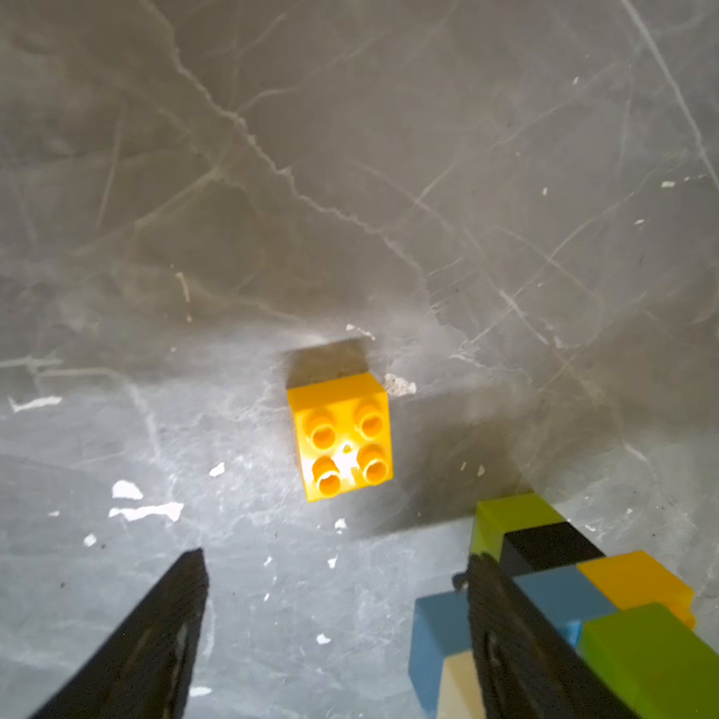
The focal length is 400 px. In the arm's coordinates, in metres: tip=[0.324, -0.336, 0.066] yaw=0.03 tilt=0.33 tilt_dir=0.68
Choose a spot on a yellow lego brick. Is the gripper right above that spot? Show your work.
Yellow lego brick: at (340, 410)
Going straight down, the gripper lands at: (288, 454)
Offset right in the image ≈ 0.014 m
Offset up in the image ≈ 0.023 m
Image right, in the arm's axes = (cos(yaw), sin(yaw)) = (cos(0.03), sin(0.03)) = (1.000, 0.030)
Image up, in the arm's axes = (-sin(yaw), cos(yaw)) = (-0.030, 1.000)
Move = offset right × image right + offset up × image up = 0.014 × (1.000, 0.030) + 0.023 × (-0.030, 1.000) = (0.013, 0.023) m
New position = tip + move = (0.324, -0.336) + (0.013, 0.023) = (0.337, -0.313) m
Distance to move = √(0.013² + 0.023²) = 0.026 m
Lined up (within 0.02 m)? 0.026 ≥ 0.02, so no
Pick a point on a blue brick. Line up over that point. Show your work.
Blue brick: at (559, 590)
Going straight down, the gripper lands at: (288, 454)
Offset right in the image ≈ 0.084 m
Offset up in the image ≈ -0.036 m
Image right, in the arm's axes = (cos(yaw), sin(yaw)) = (cos(0.03), sin(0.03)) = (1.000, 0.030)
Image up, in the arm's axes = (-sin(yaw), cos(yaw)) = (-0.030, 1.000)
Move = offset right × image right + offset up × image up = 0.084 × (1.000, 0.030) + (-0.036) × (-0.030, 1.000) = (0.085, -0.033) m
New position = tip + move = (0.324, -0.336) + (0.085, -0.033) = (0.409, -0.369) m
Distance to move = √(0.085² + (-0.033)²) = 0.091 m
Already lined up (within 0.02 m)? 0.091 ≥ 0.02, so no
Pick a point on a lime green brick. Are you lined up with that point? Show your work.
Lime green brick: at (515, 513)
Going straight down, the gripper lands at: (288, 454)
Offset right in the image ≈ 0.096 m
Offset up in the image ≈ -0.036 m
Image right, in the arm's axes = (cos(yaw), sin(yaw)) = (cos(0.03), sin(0.03)) = (1.000, 0.030)
Image up, in the arm's axes = (-sin(yaw), cos(yaw)) = (-0.030, 1.000)
Move = offset right × image right + offset up × image up = 0.096 × (1.000, 0.030) + (-0.036) × (-0.030, 1.000) = (0.097, -0.033) m
New position = tip + move = (0.324, -0.336) + (0.097, -0.033) = (0.421, -0.369) m
Distance to move = √(0.097² + (-0.033)²) = 0.102 m
Lined up (within 0.02 m)? 0.102 ≥ 0.02, so no
